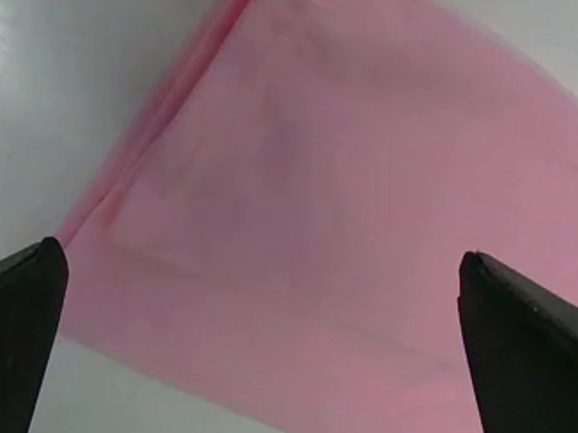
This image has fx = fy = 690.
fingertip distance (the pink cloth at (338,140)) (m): 0.136
